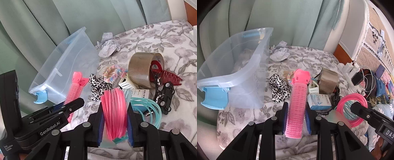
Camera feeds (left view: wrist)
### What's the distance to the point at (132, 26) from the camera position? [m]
0.43

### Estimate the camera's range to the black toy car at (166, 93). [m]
0.18

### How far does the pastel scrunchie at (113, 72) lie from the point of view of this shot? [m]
0.32

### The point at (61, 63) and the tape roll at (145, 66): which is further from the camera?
point at (61, 63)

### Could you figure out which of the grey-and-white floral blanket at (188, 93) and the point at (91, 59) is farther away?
point at (91, 59)

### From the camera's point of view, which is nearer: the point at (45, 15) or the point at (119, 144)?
point at (119, 144)

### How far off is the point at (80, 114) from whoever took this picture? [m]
0.33

